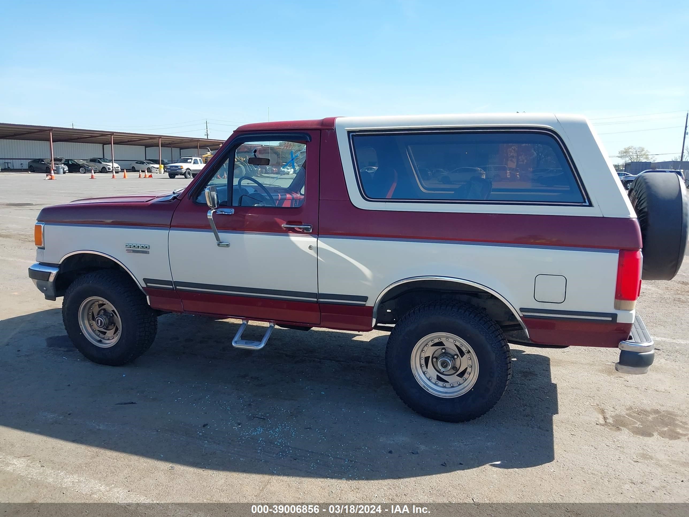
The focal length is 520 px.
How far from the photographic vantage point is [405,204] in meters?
3.77

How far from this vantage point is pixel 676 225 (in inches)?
141

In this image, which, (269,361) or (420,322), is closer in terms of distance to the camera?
(420,322)

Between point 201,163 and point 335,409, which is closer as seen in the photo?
point 335,409

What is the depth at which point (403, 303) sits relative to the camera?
4141 millimetres

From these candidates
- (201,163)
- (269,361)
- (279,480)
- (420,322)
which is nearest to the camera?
(279,480)

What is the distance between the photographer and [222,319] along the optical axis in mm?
5938

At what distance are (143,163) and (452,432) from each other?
61029 millimetres

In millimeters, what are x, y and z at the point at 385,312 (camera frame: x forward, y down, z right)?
(4219, 438, 326)

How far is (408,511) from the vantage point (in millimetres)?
2873

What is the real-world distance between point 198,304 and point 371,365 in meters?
1.68

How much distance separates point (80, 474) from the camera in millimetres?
3170

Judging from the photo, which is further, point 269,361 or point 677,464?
point 269,361

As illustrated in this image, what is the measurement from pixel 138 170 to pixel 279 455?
62626 mm

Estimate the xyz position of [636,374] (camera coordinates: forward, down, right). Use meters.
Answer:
(3.53, 0.78, 1.97)

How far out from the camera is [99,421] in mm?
3803

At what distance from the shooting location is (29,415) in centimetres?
387

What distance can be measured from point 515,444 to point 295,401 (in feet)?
5.48

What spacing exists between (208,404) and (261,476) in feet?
3.61

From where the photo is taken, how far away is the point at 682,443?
3580mm

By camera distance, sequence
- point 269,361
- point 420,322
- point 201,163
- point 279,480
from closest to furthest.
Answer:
point 279,480, point 420,322, point 269,361, point 201,163

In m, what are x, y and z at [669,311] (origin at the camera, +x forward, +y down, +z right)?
(6.52, 0.66, 4.04)

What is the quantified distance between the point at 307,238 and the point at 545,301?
174cm
